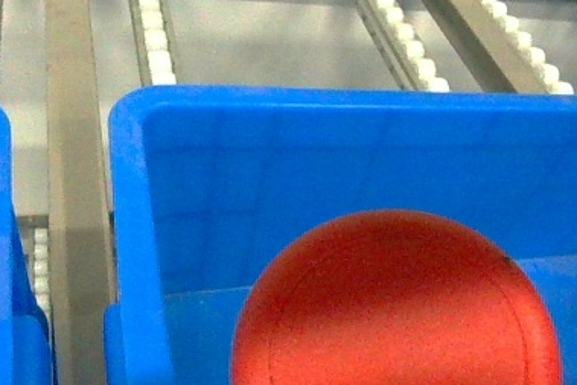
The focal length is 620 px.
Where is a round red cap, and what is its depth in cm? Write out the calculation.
Location: (398, 373)
Opposite edges: (230, 374), (562, 374)
Apparent size = 562 - 230 = 332 px
Physical size ~ 3.6 cm
Depth = focal length * physical size / apparent size = 620 * 3.6 / 332 = 6.7 cm
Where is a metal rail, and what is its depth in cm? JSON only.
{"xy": [72, 280], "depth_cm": 40.3}
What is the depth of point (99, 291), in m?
0.40
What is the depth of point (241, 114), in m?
0.31
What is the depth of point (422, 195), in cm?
39.9
